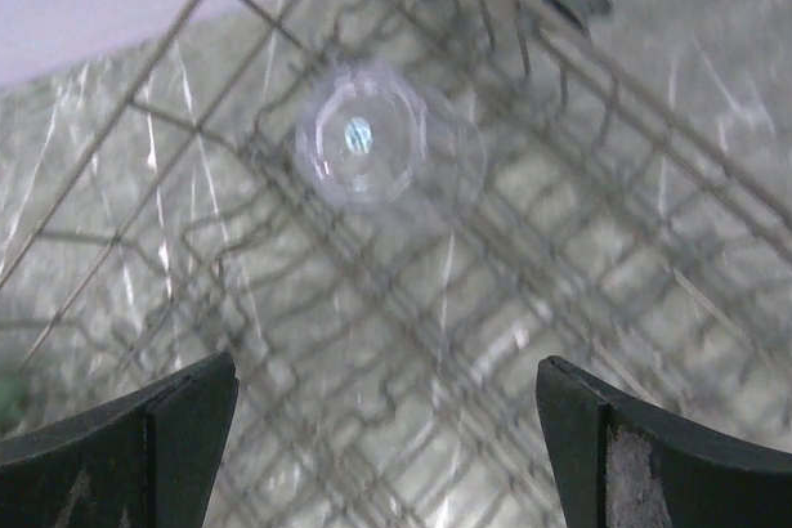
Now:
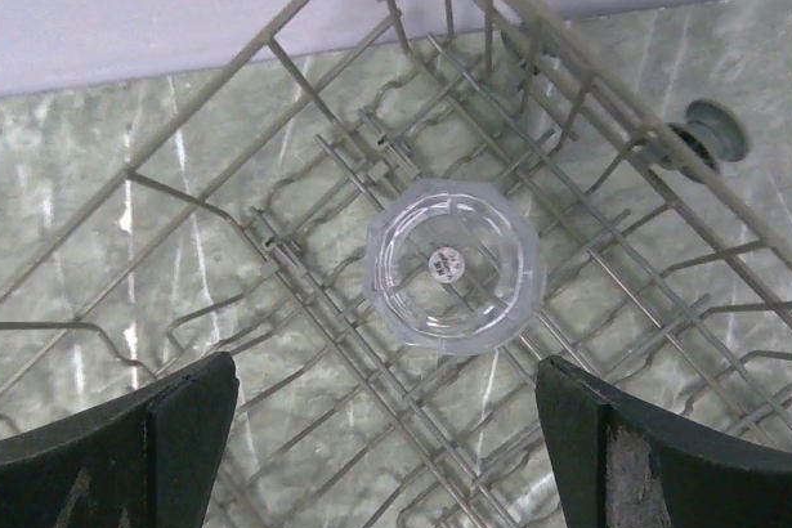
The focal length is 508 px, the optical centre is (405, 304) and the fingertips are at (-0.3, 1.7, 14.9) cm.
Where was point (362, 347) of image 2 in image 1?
[341, 244]
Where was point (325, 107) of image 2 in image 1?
[289, 35]
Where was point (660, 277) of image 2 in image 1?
[591, 152]
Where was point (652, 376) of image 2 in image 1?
[590, 241]
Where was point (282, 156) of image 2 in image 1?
[266, 87]
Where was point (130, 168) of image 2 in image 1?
[127, 99]
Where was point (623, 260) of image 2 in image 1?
[559, 141]
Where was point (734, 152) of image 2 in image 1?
[593, 8]
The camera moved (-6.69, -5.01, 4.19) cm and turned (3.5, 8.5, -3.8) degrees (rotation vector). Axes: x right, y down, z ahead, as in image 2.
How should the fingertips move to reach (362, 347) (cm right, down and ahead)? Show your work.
In image 1: (341, 244)
Lens distortion: small
With the camera's turn undone = (341, 244) rotated by (-3.5, -8.5, 3.8) degrees = (266, 267)
Parallax in x = 266 − 362 = -96 px
Pixels from centre = 266 − 405 = -139 px
Depth = (focal length × move right − pixels from centre × move ahead) ÷ parallax = (508 × (-6.69) − (-139) × 4.19) ÷ (-96) = (-3398.52 − (-582.41)) ÷ (-96) = -2816.11 ÷ (-96) = 29.3 cm
Right of the camera = (x − centre x) × depth ÷ focal length = (362 − 405) × 29.3 ÷ 508 = -2.5 cm
Down from the camera = (y − centre y) × depth ÷ focal length = (347 − 304) × 29.3 ÷ 508 = 2.5 cm
Offset = (right, down, depth) − fingertips = (-2.5, 2.5, 29.3) − (-0.3, 1.7, 14.9) = (-2.2, 0.8, 14.4) cm
Would the fingertips close on that exact spot? no
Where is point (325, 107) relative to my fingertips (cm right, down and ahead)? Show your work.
In image 1: (289, 35)
Lens distortion: small
With the camera's turn undone = (289, 35) rotated by (-3.5, -8.5, 3.8) degrees = (229, 53)
Parallax in x = 229 − 325 = -96 px
Pixels from centre = 229 − 405 = -176 px
Depth = (focal length × move right − pixels from centre × move ahead) ÷ parallax = (508 × (-6.69) − (-176) × 4.19) ÷ (-96) = (-3398.52 − (-737.44)) ÷ (-96) = -2661.08 ÷ (-96) = 27.7 cm
Right of the camera = (x − centre x) × depth ÷ focal length = (325 − 405) × 27.7 ÷ 508 = -4.4 cm
Down from the camera = (y − centre y) × depth ÷ focal length = (107 − 304) × 27.7 ÷ 508 = -10.7 cm
Offset = (right, down, depth) − fingertips = (-4.4, -10.7, 27.7) − (-0.3, 1.7, 14.9) = (-4.1, -12.4, 12.8) cm
Would the fingertips close on that exact spot? no
